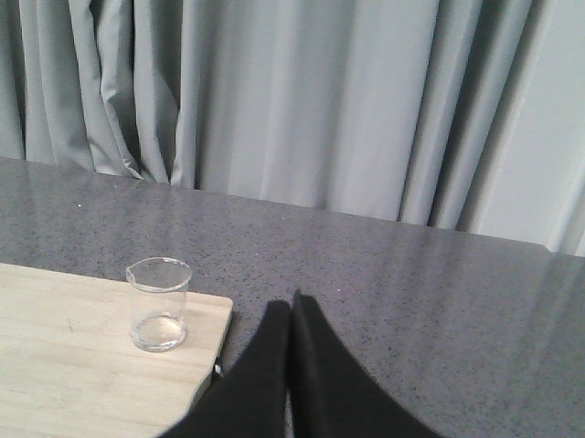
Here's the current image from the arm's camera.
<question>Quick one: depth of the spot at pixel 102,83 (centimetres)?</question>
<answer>Approximately 67.5 centimetres.</answer>
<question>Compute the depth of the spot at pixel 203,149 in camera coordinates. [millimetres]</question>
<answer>Approximately 748 millimetres.</answer>
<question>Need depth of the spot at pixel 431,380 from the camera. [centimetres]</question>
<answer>Approximately 40.4 centimetres.</answer>
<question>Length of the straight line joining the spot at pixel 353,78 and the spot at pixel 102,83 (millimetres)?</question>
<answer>Approximately 378 millimetres.</answer>
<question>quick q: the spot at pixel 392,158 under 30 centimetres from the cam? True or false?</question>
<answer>False.</answer>
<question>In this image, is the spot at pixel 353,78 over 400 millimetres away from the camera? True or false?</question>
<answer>True.</answer>
